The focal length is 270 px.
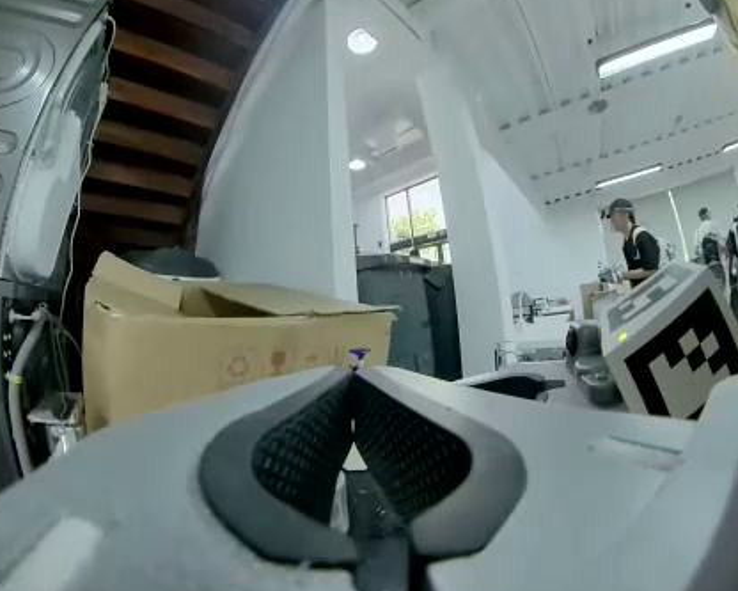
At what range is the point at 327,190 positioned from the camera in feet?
2.67

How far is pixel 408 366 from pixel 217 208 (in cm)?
161.5

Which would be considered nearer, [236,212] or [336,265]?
[336,265]

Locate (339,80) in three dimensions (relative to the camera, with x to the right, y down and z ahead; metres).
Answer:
(-0.108, -0.876, 0.872)

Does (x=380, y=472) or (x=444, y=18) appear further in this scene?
(x=444, y=18)

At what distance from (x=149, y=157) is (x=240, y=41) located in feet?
3.27

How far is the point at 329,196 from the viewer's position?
80.7 cm

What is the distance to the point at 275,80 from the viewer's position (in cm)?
113.5

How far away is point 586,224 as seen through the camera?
15.253 ft

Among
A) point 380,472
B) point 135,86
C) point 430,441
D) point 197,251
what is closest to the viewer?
point 430,441

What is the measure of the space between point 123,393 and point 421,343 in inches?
45.79

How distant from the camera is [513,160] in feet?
10.23

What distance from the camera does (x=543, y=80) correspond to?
172.8 cm

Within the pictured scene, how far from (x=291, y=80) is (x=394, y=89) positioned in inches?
79.44

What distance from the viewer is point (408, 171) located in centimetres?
442.9

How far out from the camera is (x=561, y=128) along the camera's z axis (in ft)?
7.35

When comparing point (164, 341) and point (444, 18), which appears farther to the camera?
point (444, 18)

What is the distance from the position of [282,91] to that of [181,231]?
1.48 meters

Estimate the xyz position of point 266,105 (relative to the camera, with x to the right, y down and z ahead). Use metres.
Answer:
(-0.566, -1.047, 1.184)

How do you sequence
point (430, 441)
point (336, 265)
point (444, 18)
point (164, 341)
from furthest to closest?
point (444, 18)
point (336, 265)
point (164, 341)
point (430, 441)

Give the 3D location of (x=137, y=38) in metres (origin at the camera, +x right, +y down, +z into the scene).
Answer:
(-1.214, -1.287, 0.681)

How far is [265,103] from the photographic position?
1.20 m

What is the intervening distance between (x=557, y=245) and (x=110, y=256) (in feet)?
21.63
